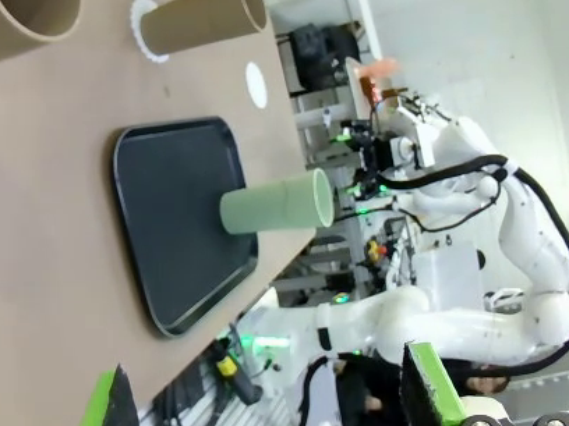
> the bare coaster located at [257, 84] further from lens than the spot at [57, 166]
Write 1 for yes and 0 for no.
1
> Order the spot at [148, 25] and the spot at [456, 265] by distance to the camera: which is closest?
The spot at [148, 25]
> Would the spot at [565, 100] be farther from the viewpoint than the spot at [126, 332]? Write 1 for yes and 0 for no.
1
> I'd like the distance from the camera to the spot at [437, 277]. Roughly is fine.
~262 centimeters
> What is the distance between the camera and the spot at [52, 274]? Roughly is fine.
~44 centimeters
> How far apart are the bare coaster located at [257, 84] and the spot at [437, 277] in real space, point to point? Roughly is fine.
~192 centimeters
